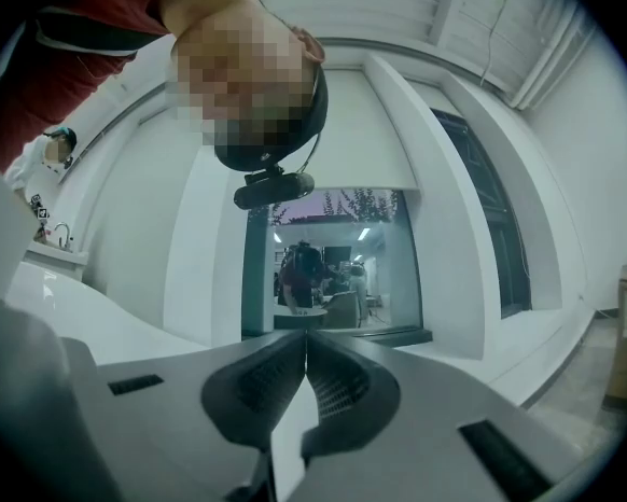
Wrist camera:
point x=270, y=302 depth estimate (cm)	90.1
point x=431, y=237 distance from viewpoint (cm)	61.4
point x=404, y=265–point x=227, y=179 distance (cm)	94.3
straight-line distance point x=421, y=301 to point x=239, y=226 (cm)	88.8
